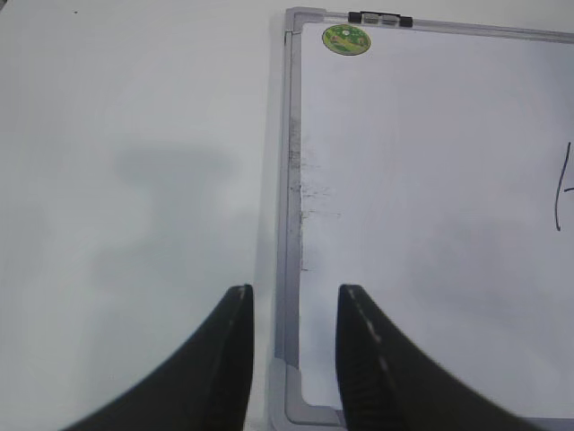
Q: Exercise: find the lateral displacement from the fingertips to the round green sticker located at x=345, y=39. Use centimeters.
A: The lateral move that lines the hand up with the round green sticker located at x=345, y=39 is 6.0cm to the right.
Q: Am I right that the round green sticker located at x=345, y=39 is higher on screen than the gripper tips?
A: Yes.
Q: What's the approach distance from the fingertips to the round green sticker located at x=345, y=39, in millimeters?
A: The round green sticker located at x=345, y=39 lies ahead of the gripper tips, along the gripper axis, by 435mm.
